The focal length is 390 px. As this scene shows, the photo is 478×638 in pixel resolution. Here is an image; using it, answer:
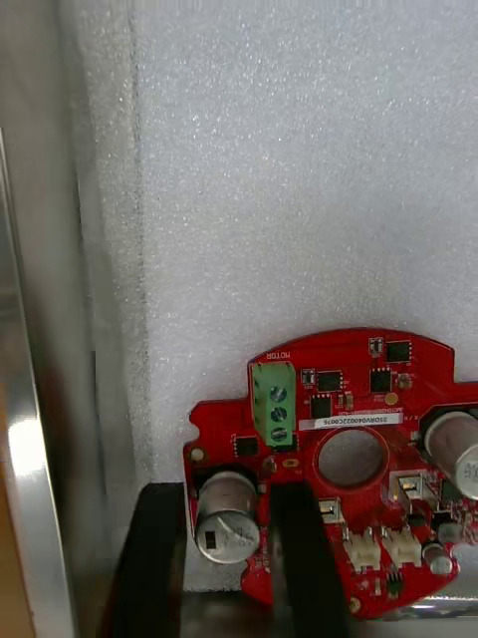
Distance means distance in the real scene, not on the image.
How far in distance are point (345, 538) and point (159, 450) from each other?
60 mm

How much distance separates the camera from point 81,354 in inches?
3.74

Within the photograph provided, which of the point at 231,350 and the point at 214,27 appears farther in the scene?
the point at 231,350

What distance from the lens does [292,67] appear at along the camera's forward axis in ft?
0.27

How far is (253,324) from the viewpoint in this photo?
0.10 meters

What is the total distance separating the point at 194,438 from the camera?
0.363 feet

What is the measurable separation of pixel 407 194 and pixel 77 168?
0.08m

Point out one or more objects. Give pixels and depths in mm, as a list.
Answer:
- circuit board (338,354): 102 mm

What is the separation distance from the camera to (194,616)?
12.7cm

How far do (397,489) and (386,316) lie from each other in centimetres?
5.1

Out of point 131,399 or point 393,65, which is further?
point 131,399

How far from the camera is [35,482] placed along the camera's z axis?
0.09 m

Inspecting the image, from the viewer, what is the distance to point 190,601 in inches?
5.11

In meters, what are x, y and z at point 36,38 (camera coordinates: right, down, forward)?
(-0.036, -0.051, 0.073)

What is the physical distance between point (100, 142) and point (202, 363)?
0.192 feet

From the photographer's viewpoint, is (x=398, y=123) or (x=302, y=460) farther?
(x=302, y=460)

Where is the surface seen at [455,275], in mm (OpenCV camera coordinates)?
(57, -9, 99)

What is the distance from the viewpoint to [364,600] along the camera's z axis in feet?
0.39
